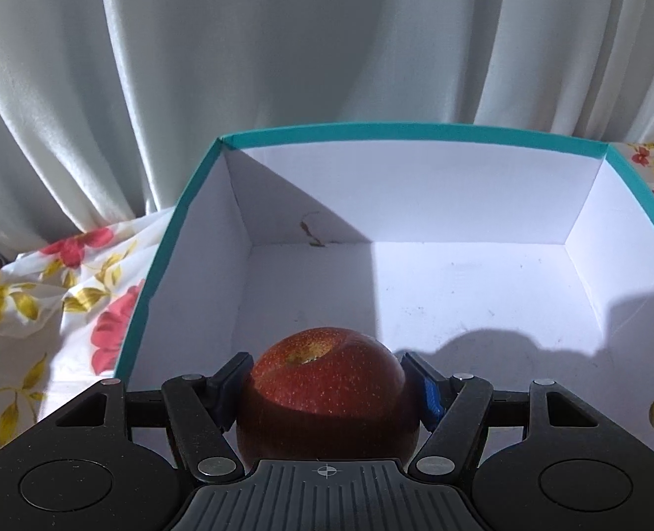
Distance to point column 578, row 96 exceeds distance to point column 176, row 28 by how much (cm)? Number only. 11.9
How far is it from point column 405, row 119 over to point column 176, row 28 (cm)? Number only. 23.5
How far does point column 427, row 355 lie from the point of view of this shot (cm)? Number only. 23.2
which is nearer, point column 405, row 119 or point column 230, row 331 point column 230, row 331
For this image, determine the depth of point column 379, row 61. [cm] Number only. 29.9
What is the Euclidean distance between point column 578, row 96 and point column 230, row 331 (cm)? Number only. 45.1
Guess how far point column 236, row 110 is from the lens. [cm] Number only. 29.3
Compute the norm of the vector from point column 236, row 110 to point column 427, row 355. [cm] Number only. 24.9
